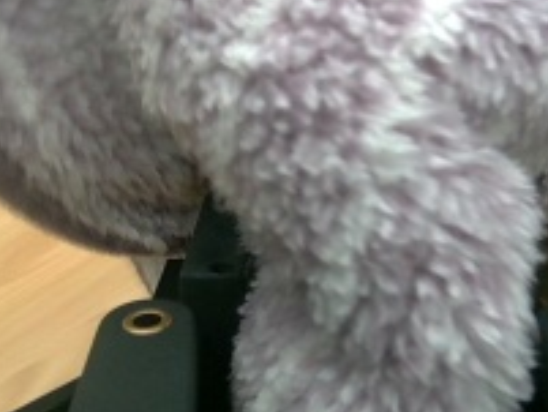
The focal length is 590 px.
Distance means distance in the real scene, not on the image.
Q1. How much is the distance from point x=91, y=312 to point x=314, y=255?
A1. Roughly 0.211 m.

Q2. Can you measure point x=355, y=227 to point x=377, y=364?
A2. Roughly 0.014 m.

Q3. How far do you reckon point x=317, y=298 is from point x=333, y=345?
A3. Roughly 0.005 m.

Q4. What is the depth value of point x=317, y=298?
A4. Roughly 0.062 m.

Q5. Looking at this photo, what's the depth of point x=355, y=227?
A5. Roughly 0.060 m.

Q6. Find the distance between point x=301, y=356 and the camera.
A6. Roughly 0.065 m.

